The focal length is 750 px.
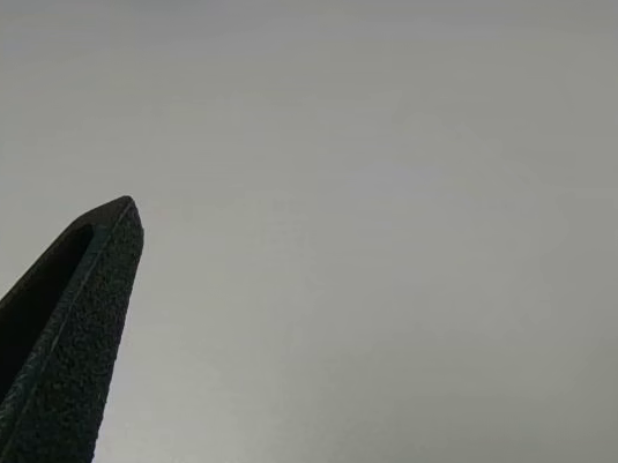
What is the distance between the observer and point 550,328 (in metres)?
0.26

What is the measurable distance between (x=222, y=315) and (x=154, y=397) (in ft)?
0.13

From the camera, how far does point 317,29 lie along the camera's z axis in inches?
16.55

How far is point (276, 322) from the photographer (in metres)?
0.27

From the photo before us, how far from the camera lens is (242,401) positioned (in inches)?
9.80

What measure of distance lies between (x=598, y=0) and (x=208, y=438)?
34.0 centimetres

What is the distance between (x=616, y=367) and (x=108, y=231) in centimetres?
19.3

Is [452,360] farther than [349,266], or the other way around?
[349,266]

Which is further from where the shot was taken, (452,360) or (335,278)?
(335,278)

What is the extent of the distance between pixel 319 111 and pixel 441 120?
0.194ft

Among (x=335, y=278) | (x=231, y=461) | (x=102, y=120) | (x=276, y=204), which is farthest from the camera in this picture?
(x=102, y=120)

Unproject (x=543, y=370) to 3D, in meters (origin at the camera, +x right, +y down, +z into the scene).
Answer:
(0.080, 0.047, 0.246)

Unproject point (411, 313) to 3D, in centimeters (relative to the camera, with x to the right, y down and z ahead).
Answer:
(3.8, 3.0, 26.8)

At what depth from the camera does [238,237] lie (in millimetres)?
304

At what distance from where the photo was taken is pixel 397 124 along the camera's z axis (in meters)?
0.35

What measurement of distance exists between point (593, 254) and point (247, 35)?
0.764 ft

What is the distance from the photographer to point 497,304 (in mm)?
267

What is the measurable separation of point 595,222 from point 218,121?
0.18m

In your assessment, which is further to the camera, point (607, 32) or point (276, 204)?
point (607, 32)

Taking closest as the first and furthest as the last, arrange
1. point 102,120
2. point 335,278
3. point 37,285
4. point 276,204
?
1. point 37,285
2. point 335,278
3. point 276,204
4. point 102,120

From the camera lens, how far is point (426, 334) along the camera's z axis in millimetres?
261

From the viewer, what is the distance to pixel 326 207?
0.31 meters

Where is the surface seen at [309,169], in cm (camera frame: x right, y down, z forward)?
(0.1, -2.8, 33.2)
